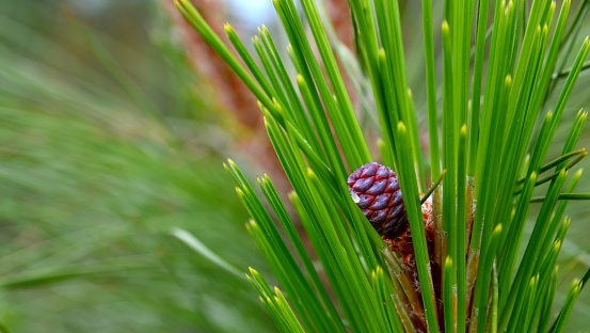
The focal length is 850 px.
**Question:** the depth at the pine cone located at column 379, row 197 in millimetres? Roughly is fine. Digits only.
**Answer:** 209

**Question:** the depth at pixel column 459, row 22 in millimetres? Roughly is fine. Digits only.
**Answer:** 193

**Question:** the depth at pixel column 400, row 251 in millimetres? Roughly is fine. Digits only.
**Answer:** 220

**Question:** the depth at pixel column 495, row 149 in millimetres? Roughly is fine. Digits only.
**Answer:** 196

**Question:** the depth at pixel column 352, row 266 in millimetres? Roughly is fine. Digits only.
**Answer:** 208

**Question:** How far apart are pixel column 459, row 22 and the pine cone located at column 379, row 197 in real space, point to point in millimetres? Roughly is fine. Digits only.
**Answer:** 46

